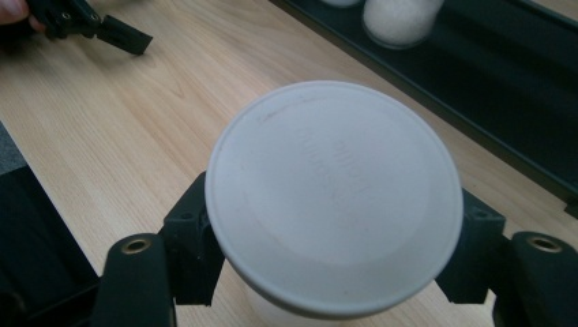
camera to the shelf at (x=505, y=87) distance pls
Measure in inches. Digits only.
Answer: 10.4
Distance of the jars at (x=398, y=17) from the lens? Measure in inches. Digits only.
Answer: 9.8
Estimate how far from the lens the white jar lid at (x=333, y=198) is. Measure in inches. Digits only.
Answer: 2.8
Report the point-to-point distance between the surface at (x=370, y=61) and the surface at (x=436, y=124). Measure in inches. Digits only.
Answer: 3.3
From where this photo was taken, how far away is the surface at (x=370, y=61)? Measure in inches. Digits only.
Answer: 10.9
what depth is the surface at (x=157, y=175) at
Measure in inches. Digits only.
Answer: 8.7
